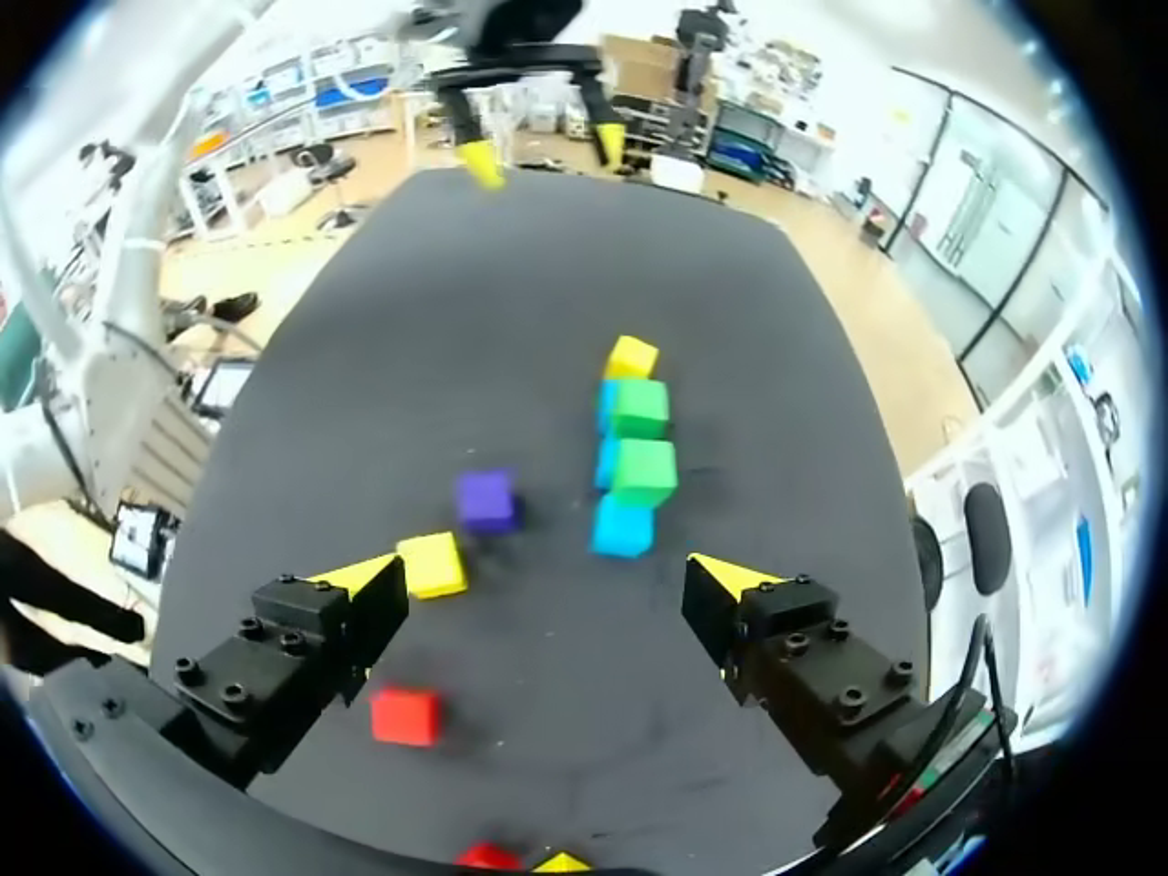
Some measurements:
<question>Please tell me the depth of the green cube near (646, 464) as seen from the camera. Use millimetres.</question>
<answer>The camera is separated from the green cube near (646, 464) by 208 mm.</answer>
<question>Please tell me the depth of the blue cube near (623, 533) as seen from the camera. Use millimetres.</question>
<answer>The camera is separated from the blue cube near (623, 533) by 216 mm.</answer>
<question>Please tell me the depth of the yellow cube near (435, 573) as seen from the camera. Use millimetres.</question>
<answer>The camera is separated from the yellow cube near (435, 573) by 191 mm.</answer>
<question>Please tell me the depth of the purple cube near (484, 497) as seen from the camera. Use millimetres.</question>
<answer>The camera is separated from the purple cube near (484, 497) by 219 mm.</answer>
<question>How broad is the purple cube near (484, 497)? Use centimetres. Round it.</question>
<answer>To fit around the purple cube near (484, 497), the fingers should spread 3 cm.</answer>
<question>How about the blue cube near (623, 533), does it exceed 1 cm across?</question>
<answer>Yep.</answer>
